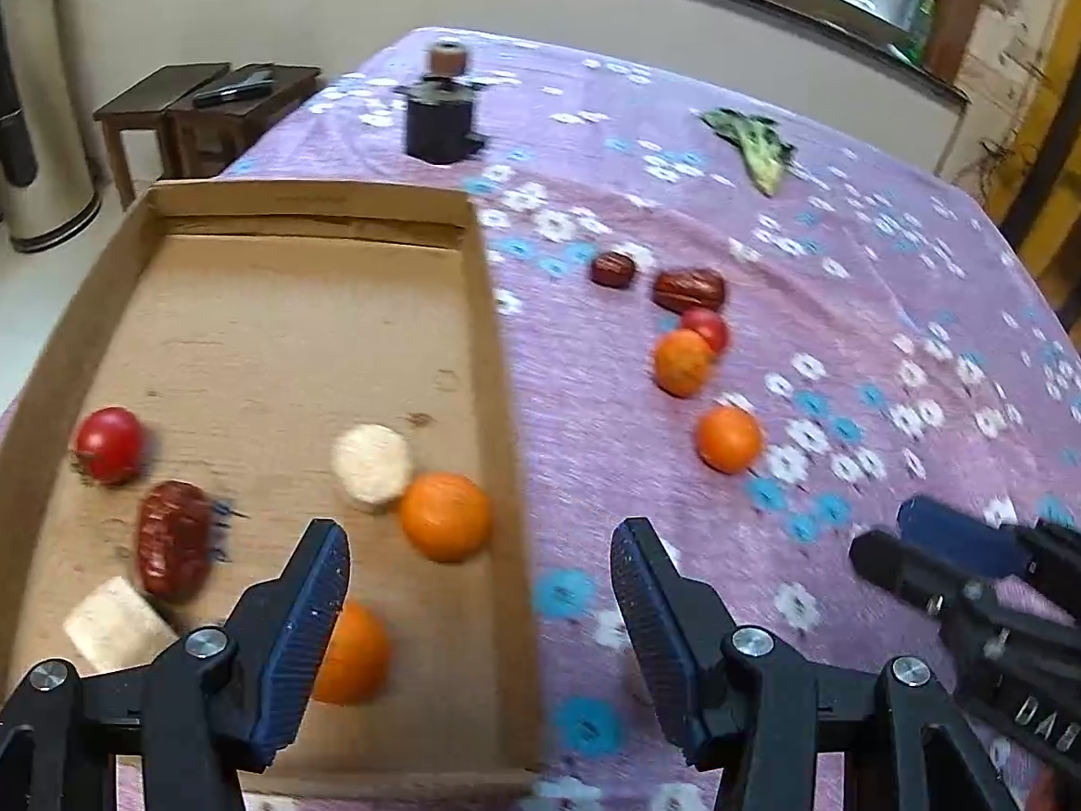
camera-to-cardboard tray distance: 11.1 in
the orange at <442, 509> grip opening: 1.3 in
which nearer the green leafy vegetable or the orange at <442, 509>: the orange
